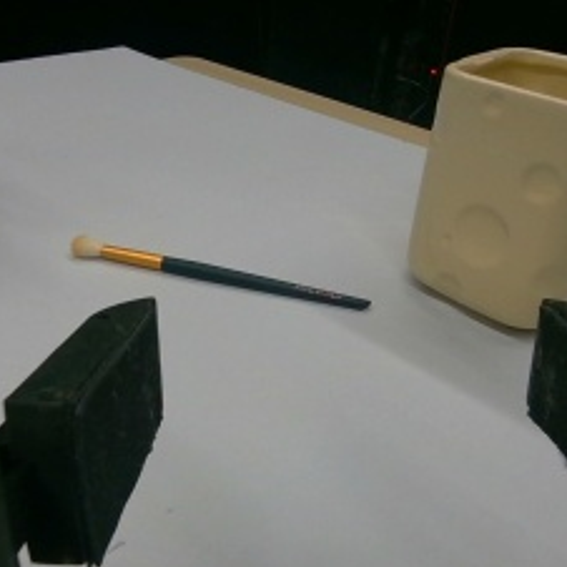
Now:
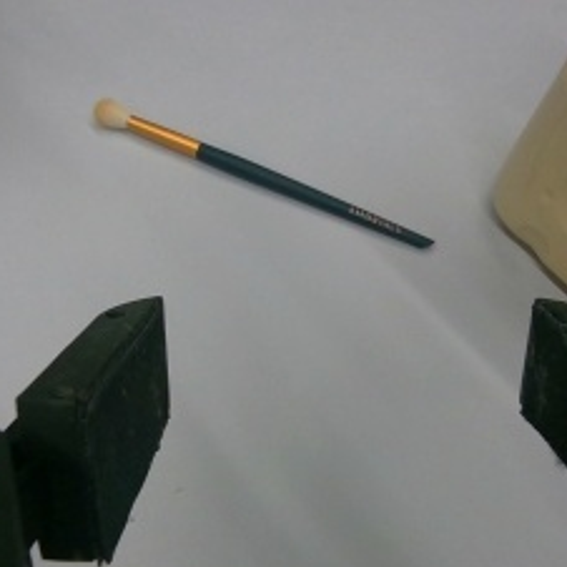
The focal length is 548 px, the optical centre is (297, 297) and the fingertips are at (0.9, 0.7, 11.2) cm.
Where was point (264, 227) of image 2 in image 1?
[225, 308]
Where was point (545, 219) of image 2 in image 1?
[451, 261]
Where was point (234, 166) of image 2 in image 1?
[194, 270]
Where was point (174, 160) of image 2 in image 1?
[142, 274]
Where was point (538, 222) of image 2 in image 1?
[446, 266]
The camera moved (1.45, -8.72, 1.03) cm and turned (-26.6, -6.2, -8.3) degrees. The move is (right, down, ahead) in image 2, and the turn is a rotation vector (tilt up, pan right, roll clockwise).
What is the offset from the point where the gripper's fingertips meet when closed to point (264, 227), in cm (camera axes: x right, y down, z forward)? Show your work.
Match in image 1: (225, 308)
Lens distortion: small
Corrected for the turn = (225, 308) rotated by (26.6, 6.2, 8.3) degrees = (300, 30)
Disparity in y = 30 − 227 = -197 px
Pixels from centre = 30 − 297 = -267 px
Depth = (focal length × move down − pixels from centre × move ahead) ÷ disparity = (548 × (-8.72) − (-267) × 1.03) ÷ (-197) = (-4778.56 − (-275.01)) ÷ (-197) = -4503.55 ÷ (-197) = 22.9 cm
Right of the camera = (x − centre x) × depth ÷ focal length = (264 − 297) × 22.9 ÷ 548 = -1.4 cm
Down from the camera = (y − centre y) × depth ÷ focal length = (227 − 297) × 22.9 ÷ 548 = -2.9 cm
Offset = (right, down, depth) − fingertips = (-1.4, -2.9, 22.9) − (0.9, 0.7, 11.2) = (-2.3, -3.6, 11.7) cm
Would the fingertips close on that exact spot? no
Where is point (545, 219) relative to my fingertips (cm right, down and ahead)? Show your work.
Match in image 1: (451, 261)
Lens distortion: small
Corrected for the turn = (451, 261) rotated by (26.6, 6.2, 8.3) degrees = (572, 3)
Disparity in y = 3 − 219 = -216 px
Pixels from centre = 3 − 297 = -294 px
Depth = (focal length × move down − pixels from centre × move ahead) ÷ disparity = (548 × (-8.72) − (-294) × 1.03) ÷ (-216) = (-4778.56 − (-302.82)) ÷ (-216) = -4475.74 ÷ (-216) = 20.7 cm
Right of the camera = (x − centre x) × depth ÷ focal length = (545 − 297) × 20.7 ÷ 548 = 9.4 cm
Down from the camera = (y − centre y) × depth ÷ focal length = (219 − 297) × 20.7 ÷ 548 = -2.9 cm
Offset = (right, down, depth) − fingertips = (9.4, -2.9, 20.7) − (0.9, 0.7, 11.2) = (8.5, -3.6, 9.5) cm
Would the fingertips close on that exact spot? no
